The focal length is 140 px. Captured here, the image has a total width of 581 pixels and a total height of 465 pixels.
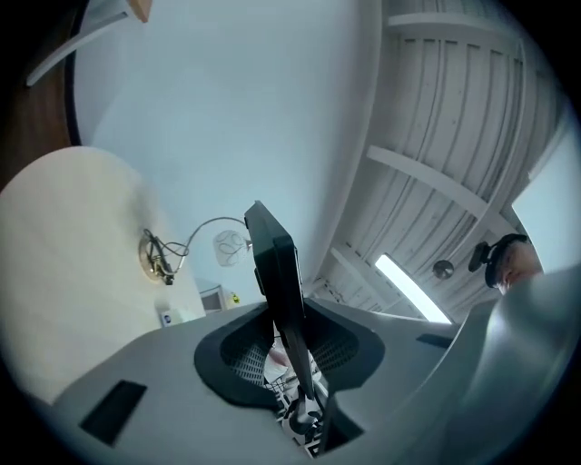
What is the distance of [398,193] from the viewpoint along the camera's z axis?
1431mm

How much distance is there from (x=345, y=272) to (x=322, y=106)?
9.012 feet

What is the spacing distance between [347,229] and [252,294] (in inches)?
80.64

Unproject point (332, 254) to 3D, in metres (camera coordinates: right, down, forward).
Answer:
(0.862, 0.482, 2.645)

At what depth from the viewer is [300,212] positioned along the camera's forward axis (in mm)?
1615

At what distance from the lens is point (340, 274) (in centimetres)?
282.8

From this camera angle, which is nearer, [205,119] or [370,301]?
[205,119]

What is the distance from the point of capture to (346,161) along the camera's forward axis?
1.43 meters

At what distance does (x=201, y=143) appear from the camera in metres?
0.74

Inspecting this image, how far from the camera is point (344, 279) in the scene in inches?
108.30

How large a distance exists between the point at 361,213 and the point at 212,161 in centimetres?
205.9

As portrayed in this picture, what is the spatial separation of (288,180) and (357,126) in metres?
0.99

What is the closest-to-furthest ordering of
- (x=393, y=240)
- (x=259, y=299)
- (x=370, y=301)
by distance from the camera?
1. (x=393, y=240)
2. (x=370, y=301)
3. (x=259, y=299)

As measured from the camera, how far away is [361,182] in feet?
5.35

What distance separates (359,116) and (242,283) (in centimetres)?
263.8

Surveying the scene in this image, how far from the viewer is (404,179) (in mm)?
1304

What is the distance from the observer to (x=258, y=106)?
2.465 feet

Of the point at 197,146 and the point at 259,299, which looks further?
the point at 259,299

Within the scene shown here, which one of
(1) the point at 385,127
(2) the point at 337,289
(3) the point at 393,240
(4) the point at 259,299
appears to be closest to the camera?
(1) the point at 385,127

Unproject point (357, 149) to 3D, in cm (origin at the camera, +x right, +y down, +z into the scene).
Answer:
(78.1, -94.0, 135.4)

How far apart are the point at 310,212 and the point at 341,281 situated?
6.581ft

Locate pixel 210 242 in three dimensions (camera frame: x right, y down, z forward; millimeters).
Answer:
(-793, 114, 1257)

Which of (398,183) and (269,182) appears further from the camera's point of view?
(398,183)
